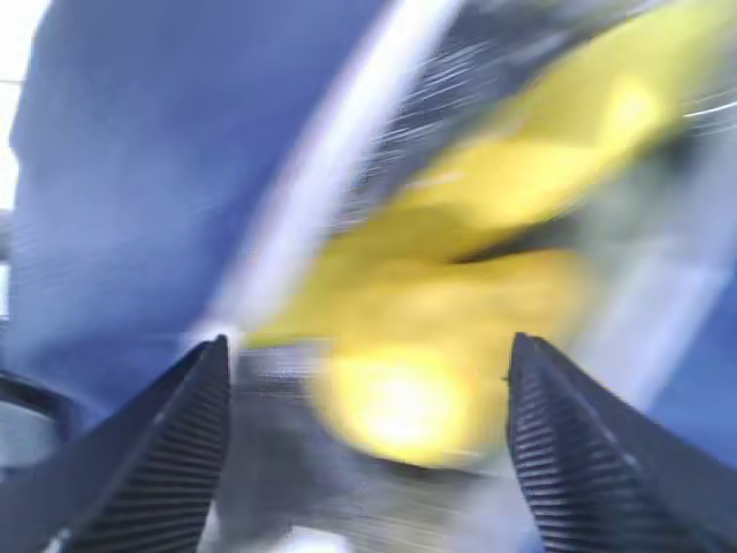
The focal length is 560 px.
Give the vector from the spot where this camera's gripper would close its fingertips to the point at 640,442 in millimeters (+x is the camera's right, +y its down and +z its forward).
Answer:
(38, 0, -42)

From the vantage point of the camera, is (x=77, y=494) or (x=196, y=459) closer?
(x=77, y=494)

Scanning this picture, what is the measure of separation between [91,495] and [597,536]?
0.07 metres

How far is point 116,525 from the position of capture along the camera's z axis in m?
0.07

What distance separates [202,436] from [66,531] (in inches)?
1.82

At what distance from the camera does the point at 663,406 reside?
201mm

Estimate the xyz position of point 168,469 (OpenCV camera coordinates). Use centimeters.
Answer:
(-3.3, 3.5, 9.4)

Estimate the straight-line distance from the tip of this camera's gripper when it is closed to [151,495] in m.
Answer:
0.05

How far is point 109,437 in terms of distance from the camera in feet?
0.26

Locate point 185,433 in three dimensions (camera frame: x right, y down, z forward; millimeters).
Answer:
(-33, 31, 100)

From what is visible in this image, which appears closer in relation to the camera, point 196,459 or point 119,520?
point 119,520

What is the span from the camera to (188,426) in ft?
0.33

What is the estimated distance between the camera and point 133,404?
0.293 ft

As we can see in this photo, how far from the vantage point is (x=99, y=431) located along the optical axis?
0.08 metres

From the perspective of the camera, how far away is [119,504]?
7.6 centimetres

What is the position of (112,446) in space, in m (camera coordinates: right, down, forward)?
(-0.036, 0.026, 0.078)

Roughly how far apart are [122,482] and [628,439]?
0.228 ft

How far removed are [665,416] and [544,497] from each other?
11.6 cm

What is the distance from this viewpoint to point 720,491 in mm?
67

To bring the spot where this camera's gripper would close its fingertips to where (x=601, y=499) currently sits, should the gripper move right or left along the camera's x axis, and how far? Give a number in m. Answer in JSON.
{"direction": "right", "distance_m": 0.035}

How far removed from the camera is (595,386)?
0.10 m

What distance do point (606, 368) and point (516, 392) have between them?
0.09 meters
